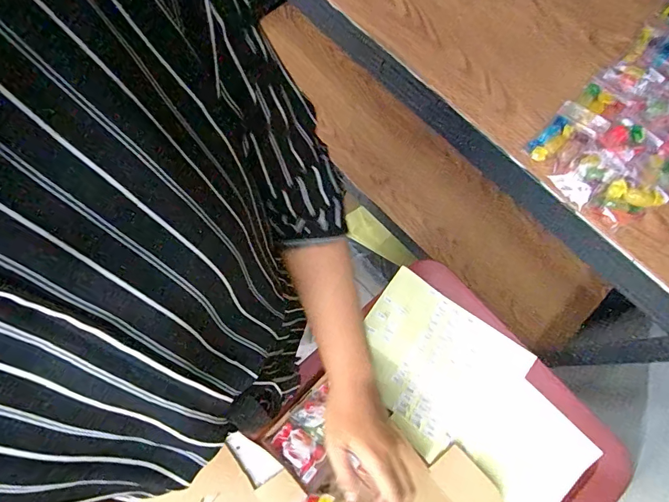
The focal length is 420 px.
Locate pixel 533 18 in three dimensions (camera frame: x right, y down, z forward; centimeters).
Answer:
(23.6, -27.6, 49.3)

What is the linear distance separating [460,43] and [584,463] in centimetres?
53.4

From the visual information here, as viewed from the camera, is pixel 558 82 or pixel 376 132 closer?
pixel 558 82

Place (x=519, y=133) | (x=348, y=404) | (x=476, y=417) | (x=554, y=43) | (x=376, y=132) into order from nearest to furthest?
(x=348, y=404) < (x=519, y=133) < (x=554, y=43) < (x=476, y=417) < (x=376, y=132)

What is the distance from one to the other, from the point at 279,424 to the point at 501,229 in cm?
54.6

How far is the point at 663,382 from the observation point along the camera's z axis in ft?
2.103

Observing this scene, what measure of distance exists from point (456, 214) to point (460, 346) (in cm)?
33.3

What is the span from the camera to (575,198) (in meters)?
0.403

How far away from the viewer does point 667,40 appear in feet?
1.493

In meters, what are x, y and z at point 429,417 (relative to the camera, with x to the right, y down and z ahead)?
(0.121, 0.211, 0.525)

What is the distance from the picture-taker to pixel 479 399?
53.7cm

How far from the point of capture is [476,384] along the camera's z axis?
0.543 metres

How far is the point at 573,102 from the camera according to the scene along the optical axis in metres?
0.431

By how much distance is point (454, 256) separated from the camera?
80.7cm

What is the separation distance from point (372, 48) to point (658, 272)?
37.5cm

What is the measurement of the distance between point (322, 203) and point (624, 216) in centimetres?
29.3

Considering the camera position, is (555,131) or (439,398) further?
(439,398)

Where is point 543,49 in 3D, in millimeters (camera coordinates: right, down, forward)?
(240, -230, 476)

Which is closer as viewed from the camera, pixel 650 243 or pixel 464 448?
pixel 650 243

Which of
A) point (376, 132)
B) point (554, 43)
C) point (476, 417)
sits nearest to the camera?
point (554, 43)

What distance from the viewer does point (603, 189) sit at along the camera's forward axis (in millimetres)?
398

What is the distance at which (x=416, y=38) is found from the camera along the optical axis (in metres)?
0.472

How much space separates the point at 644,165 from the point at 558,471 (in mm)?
377
